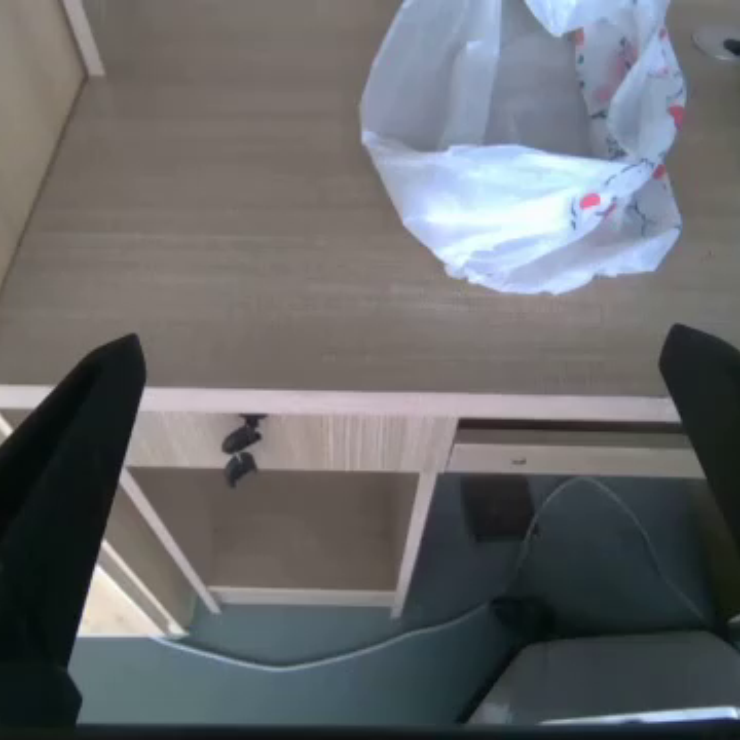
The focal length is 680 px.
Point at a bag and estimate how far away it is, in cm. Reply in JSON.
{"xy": [523, 103], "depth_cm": 57.2}
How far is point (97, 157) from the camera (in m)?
0.54
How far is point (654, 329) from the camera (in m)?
0.46
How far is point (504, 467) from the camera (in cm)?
55.6
